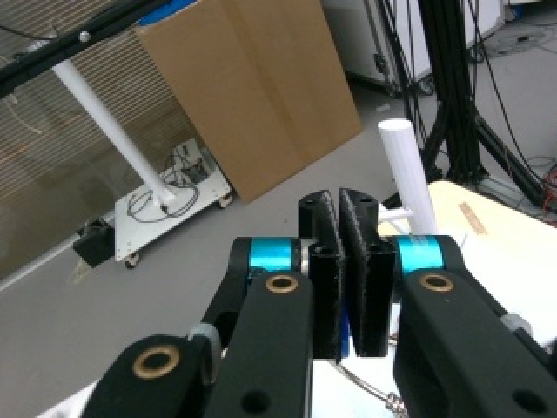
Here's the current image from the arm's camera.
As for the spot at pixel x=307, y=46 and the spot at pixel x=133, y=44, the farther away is the spot at pixel x=133, y=44.
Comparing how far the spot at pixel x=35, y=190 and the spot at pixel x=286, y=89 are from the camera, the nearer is the spot at pixel x=286, y=89.
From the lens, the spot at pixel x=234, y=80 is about 5.2 ft away.
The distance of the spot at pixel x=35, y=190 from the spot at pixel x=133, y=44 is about 3.2 ft.
